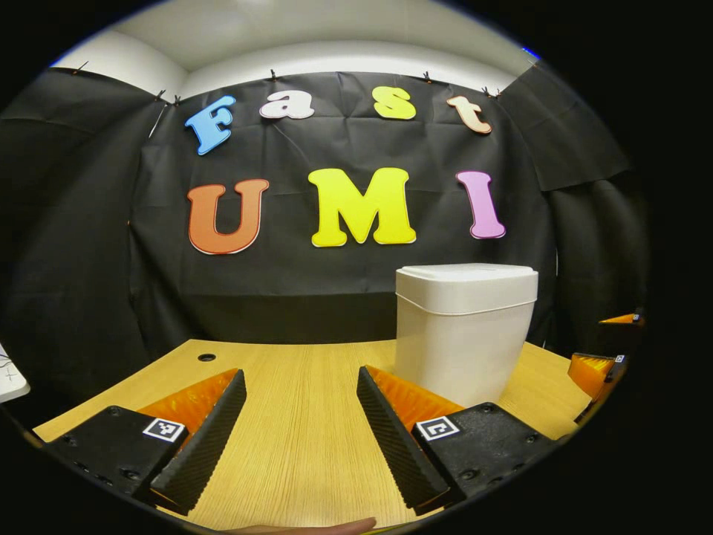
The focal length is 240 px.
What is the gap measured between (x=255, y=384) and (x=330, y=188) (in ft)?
2.19

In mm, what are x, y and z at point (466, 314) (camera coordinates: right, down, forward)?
(133, 60, 255)

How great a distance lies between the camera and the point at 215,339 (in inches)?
26.21

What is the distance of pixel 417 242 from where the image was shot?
750 mm

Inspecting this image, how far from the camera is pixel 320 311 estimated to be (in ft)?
2.31

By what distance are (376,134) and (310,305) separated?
723 mm

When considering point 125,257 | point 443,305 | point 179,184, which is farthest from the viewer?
point 179,184

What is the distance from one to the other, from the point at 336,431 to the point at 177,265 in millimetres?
725

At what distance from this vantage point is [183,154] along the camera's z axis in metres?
0.63

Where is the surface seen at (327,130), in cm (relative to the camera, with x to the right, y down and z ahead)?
(-7.8, -56.6, 72.7)

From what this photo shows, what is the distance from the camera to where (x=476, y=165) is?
771mm

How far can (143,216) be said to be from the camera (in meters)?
0.55

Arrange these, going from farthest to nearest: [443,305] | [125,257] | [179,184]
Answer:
[179,184] > [125,257] > [443,305]

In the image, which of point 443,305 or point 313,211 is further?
point 313,211

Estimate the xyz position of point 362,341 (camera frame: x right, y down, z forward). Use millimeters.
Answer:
(27, 266, 725)

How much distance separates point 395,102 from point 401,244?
68.5 centimetres

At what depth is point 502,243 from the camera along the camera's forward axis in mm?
776

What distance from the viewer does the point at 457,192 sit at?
2.504 feet

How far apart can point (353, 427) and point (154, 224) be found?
868mm

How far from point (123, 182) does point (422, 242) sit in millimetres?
1069

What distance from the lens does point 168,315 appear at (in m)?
0.62
